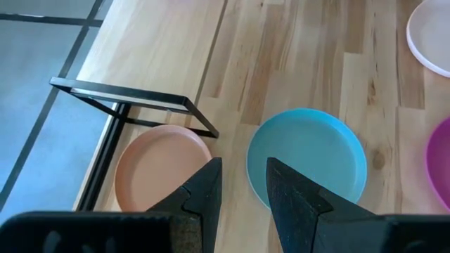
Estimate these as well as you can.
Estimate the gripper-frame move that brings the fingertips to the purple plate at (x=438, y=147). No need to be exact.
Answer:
right by 31 centimetres, down by 9 centimetres, forward by 22 centimetres
